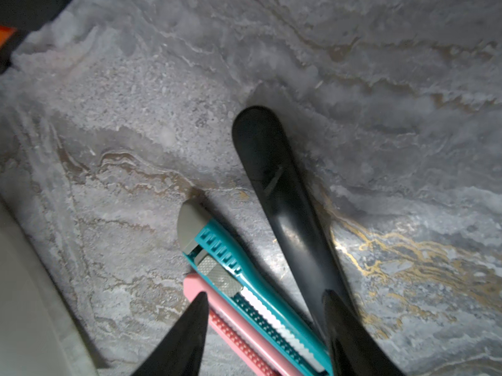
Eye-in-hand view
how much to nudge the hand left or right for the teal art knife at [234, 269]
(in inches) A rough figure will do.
Left 1 inch
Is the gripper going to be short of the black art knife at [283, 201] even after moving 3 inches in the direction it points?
No
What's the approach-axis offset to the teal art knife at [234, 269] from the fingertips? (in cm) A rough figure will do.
Roughly 4 centimetres
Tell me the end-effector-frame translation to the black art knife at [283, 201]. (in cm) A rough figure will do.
Right 1 centimetre, up 3 centimetres and forward 4 centimetres
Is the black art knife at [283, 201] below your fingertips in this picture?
No
